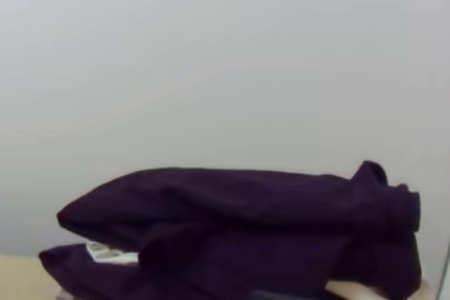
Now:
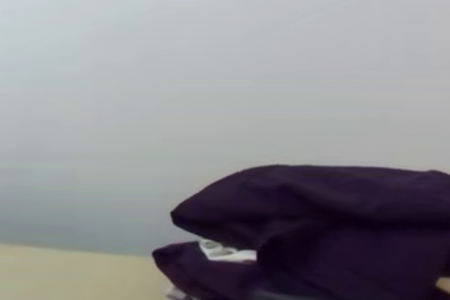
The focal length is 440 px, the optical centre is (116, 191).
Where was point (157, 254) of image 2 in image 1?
[44, 256]
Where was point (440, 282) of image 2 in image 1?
[330, 285]
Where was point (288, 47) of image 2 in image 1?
[192, 50]
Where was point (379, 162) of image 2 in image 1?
[281, 165]
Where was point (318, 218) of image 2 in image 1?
[203, 221]
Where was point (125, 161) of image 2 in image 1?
[24, 161]
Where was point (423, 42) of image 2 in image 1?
[332, 48]
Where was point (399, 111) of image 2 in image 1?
[304, 115]
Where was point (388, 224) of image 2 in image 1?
[275, 227]
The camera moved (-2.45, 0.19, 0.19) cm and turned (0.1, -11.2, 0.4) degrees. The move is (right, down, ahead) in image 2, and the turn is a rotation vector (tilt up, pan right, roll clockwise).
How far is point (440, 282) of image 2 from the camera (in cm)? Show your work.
Same point in image 1: (330, 285)
Lens distortion: too large to triangulate
Estimated depth ≈ 23.5 cm
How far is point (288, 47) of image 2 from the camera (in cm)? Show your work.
Same point in image 1: (192, 50)
Lens distortion: too large to triangulate
Estimated depth ≈ 59.0 cm
